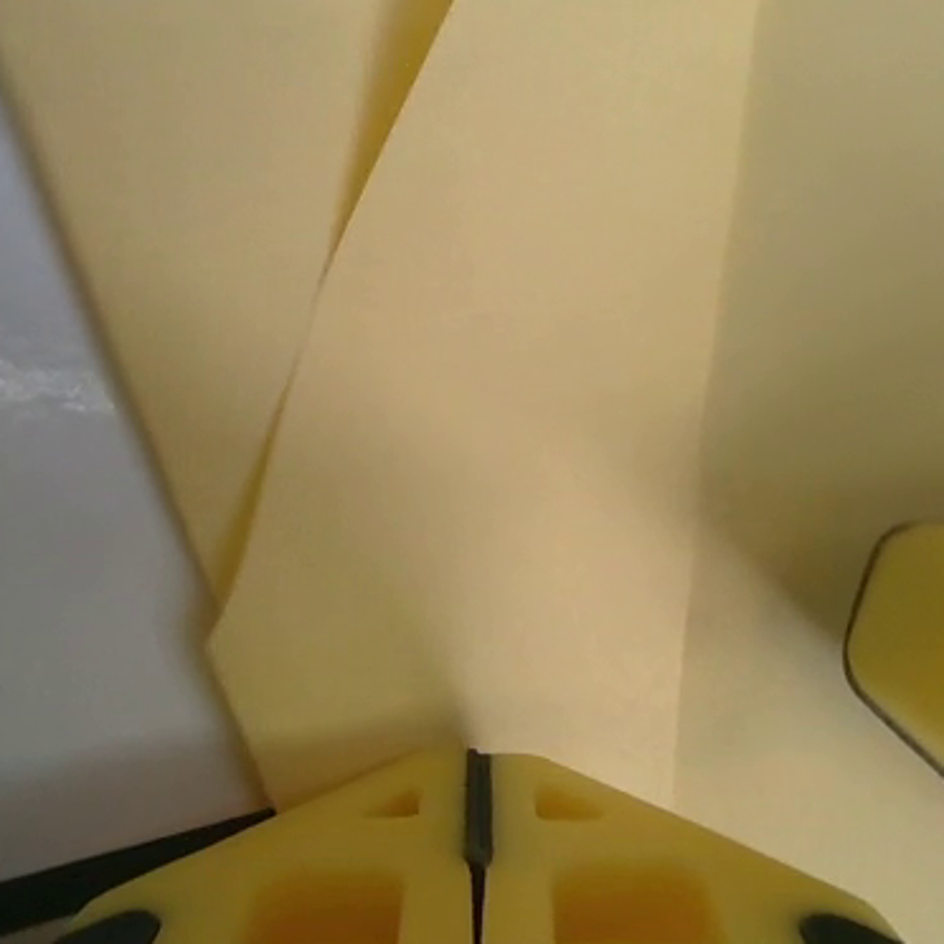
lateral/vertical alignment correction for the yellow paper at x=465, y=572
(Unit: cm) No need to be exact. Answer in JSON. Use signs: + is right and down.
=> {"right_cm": 0, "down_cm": -2}
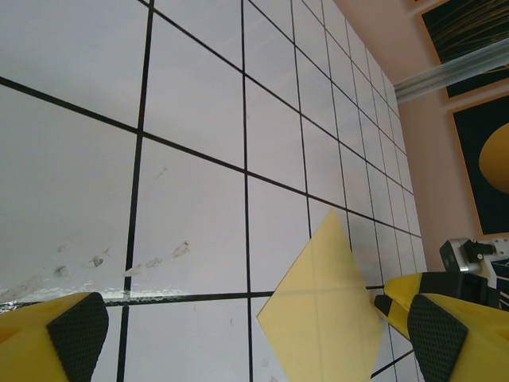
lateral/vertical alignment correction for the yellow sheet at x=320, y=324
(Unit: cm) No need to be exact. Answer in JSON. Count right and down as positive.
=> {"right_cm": 6, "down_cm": 18}
